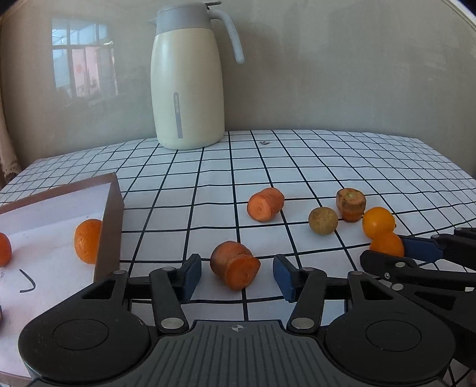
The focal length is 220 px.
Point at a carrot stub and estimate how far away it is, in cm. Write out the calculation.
Position in the image: (232, 261)
Opposite edges: (216, 246), (251, 281)
Apparent span = √((251 - 216)² + (281 - 246)²) = 49 px
Actual span ≈ 3.4 cm
Distance = focal length · actual span / apparent span = 220 · 3.4 / 49 = 15.3 cm
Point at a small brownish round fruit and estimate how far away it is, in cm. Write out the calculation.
Position in the image: (323, 219)
Opposite edges: (323, 207), (323, 235)
Apparent span = 235 - 207 = 28 px
Actual span ≈ 2.5 cm
Distance = focal length · actual span / apparent span = 220 · 2.5 / 28 = 19.6 cm
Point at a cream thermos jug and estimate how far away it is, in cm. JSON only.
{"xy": [186, 67], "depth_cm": 29.6}
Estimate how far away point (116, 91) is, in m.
0.397
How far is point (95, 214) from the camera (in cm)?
22.1
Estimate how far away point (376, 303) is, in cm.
6.3
